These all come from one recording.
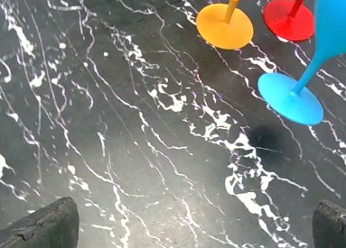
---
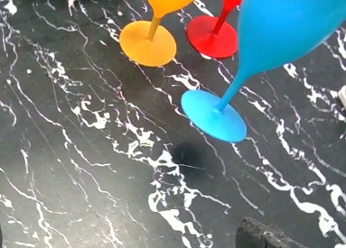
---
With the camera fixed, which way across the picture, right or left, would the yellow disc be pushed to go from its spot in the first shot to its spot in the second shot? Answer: left
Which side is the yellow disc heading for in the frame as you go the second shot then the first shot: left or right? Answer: right
